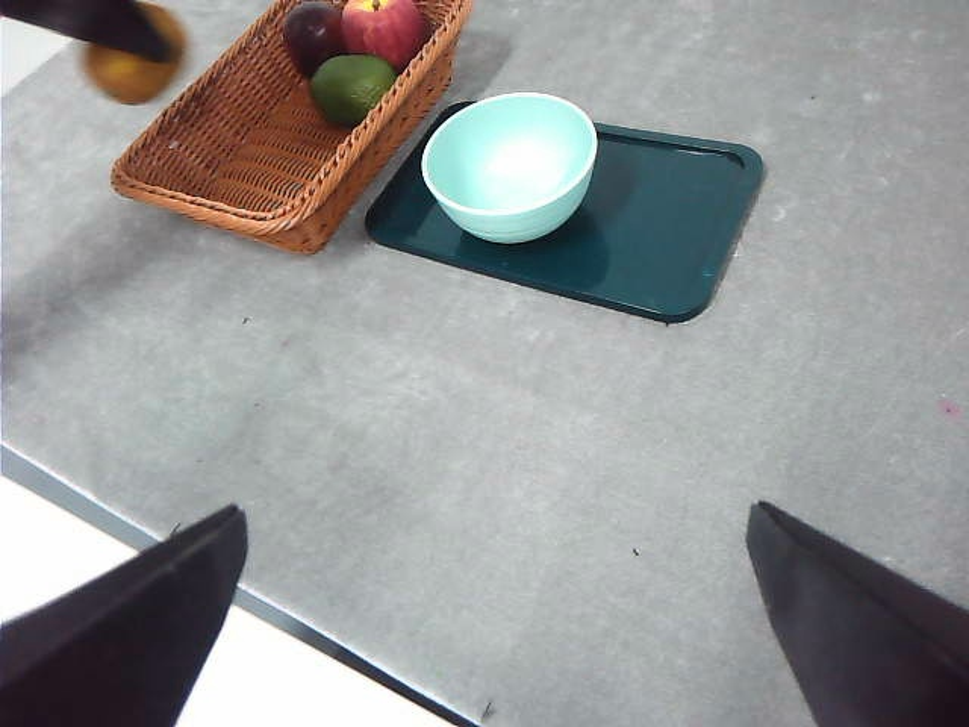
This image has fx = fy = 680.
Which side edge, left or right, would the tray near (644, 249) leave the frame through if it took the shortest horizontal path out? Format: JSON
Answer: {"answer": "right"}
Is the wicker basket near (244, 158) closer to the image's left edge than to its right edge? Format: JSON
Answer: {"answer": "yes"}
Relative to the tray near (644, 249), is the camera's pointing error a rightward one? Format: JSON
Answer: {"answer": "no"}
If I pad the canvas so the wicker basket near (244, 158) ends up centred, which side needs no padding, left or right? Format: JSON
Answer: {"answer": "right"}
